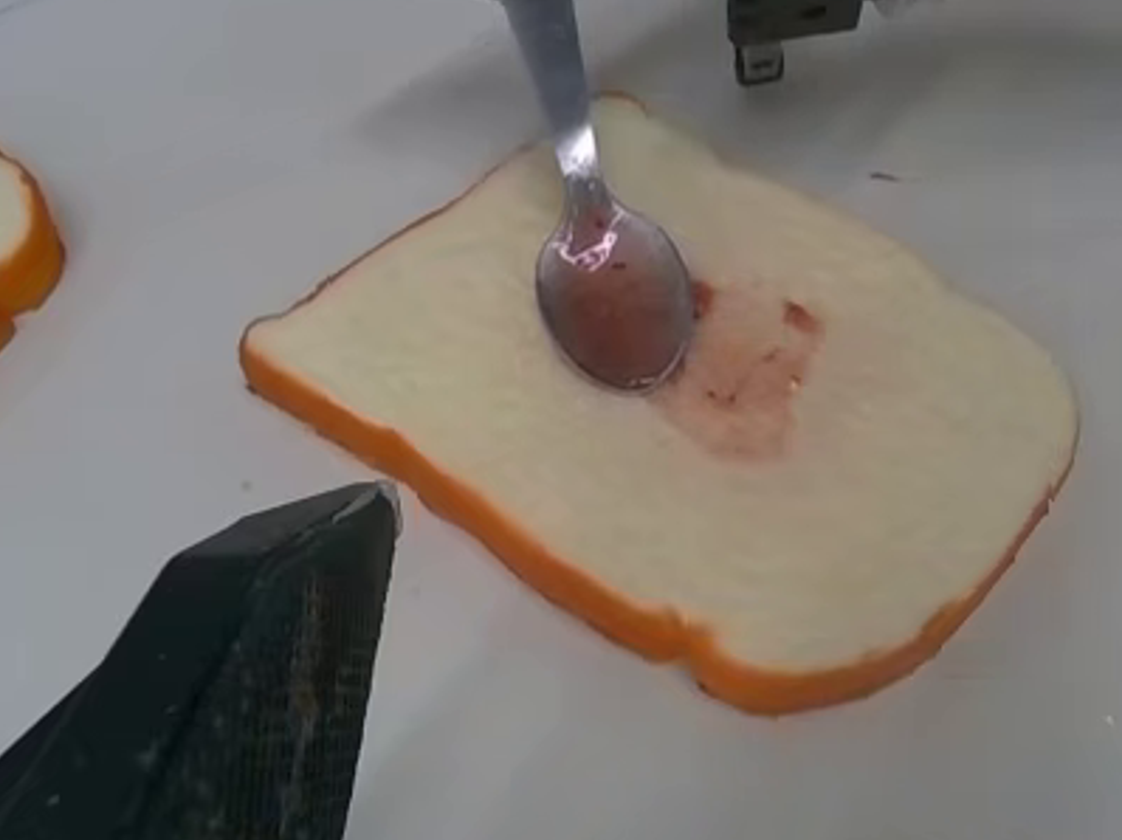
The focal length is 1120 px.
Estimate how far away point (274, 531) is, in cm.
8.4
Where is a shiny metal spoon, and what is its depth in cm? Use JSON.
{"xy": [604, 272], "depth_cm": 22.3}
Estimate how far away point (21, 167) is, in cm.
25.7
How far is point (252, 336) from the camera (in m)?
0.231
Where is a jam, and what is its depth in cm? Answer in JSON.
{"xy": [742, 362], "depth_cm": 23.0}
